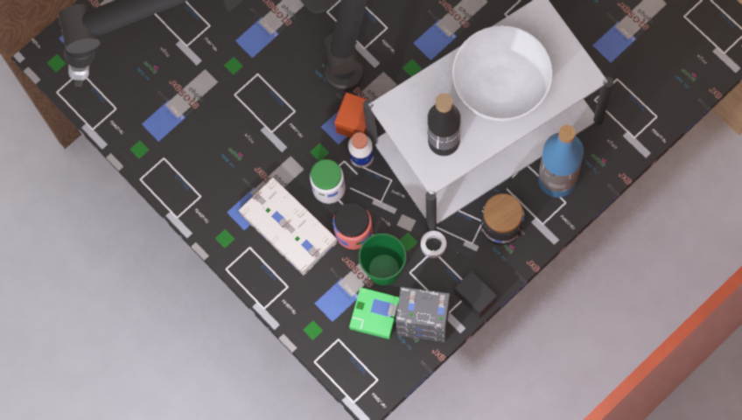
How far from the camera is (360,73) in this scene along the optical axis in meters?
3.749

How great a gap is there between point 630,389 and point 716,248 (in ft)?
4.437

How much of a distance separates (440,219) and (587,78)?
0.415 metres

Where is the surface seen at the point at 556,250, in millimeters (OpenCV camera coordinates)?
(361, 79, 3674)

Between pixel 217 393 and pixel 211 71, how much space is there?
0.822 meters

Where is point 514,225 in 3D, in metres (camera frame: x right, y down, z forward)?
(0.272, 0.029, 3.583)

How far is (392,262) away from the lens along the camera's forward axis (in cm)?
367.6

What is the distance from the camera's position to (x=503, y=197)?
3.598 metres

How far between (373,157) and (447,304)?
0.384 meters

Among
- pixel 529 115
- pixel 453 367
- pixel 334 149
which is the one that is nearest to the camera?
pixel 529 115

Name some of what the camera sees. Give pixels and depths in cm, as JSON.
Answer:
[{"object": "cup", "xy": [382, 258], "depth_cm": 367.9}]

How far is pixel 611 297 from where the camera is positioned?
4.264 m

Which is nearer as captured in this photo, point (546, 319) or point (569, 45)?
point (569, 45)

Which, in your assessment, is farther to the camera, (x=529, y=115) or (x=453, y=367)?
(x=453, y=367)

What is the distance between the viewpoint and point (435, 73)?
11.583 ft

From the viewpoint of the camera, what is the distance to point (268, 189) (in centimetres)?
369.2

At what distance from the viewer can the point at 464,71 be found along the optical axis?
3.501 metres

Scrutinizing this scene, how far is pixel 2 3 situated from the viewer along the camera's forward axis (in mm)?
3613
